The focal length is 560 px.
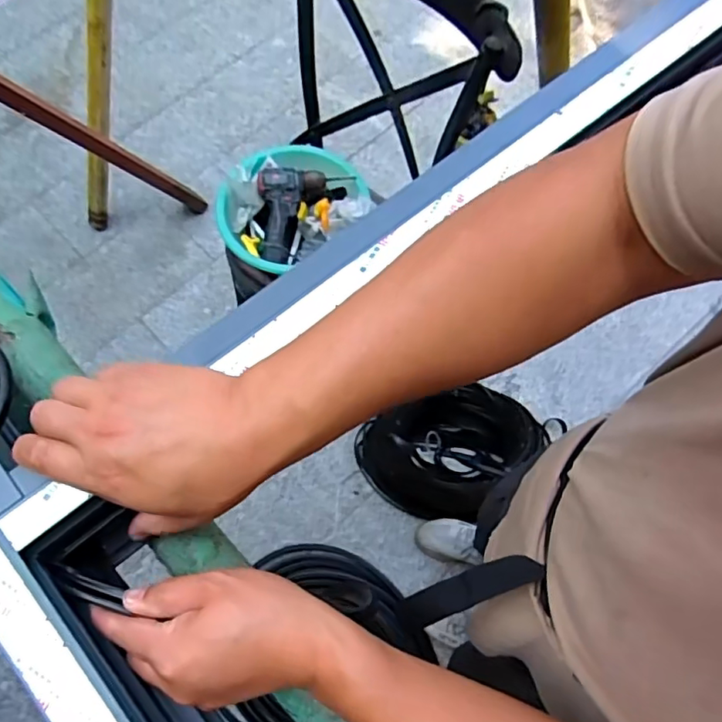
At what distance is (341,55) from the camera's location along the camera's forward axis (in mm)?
2199

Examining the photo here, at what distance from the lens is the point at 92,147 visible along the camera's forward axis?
59.26 inches

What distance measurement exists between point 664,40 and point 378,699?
56.7 centimetres

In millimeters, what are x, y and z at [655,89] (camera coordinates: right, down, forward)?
(244, -216, 520)

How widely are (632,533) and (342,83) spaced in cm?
210.5

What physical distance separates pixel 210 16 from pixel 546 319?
243.2 centimetres

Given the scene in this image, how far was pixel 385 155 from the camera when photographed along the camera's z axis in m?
1.98

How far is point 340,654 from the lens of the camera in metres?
0.32

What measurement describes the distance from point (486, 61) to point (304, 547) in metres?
1.11

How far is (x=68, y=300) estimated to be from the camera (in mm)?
1771

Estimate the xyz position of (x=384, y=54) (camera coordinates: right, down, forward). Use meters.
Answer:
(0.082, -1.079, 2.302)

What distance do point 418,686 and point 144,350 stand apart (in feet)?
5.16

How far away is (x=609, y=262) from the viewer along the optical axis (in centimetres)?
31.3

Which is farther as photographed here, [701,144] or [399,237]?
[399,237]

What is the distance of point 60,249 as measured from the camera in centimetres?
185.0

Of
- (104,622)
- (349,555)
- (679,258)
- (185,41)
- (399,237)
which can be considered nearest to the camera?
(679,258)

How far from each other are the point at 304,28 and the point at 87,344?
41.34 inches

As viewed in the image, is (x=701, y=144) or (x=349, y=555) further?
(x=349, y=555)

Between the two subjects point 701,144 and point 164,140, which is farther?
point 164,140

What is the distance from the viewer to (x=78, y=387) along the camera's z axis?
363mm

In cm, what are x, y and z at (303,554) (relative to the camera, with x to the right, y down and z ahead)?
(-15.6, 52.2, 140.1)

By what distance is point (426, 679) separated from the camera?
31.9 cm

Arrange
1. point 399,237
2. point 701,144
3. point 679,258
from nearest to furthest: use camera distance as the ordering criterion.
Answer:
point 701,144 < point 679,258 < point 399,237
